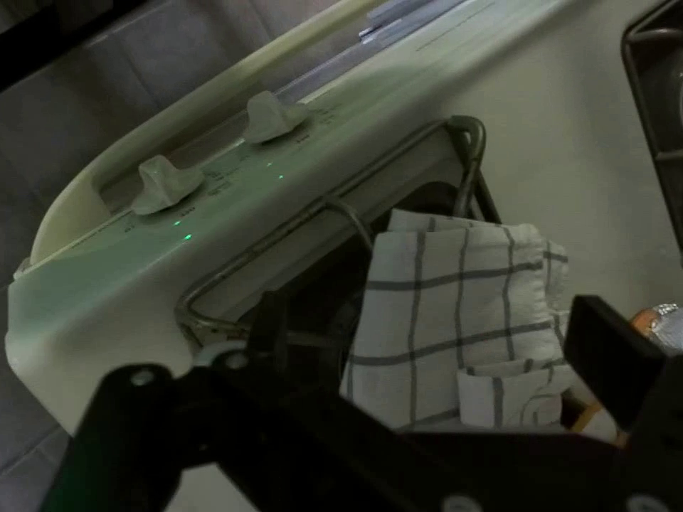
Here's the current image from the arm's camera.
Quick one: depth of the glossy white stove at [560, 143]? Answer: Approx. 0.398 meters
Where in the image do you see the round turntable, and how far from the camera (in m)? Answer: I can't spot any round turntable.
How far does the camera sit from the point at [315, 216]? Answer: Approx. 0.315 meters
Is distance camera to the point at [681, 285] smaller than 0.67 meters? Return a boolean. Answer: True
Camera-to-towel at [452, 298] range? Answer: Approx. 0.291 meters
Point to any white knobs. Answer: [168, 188]
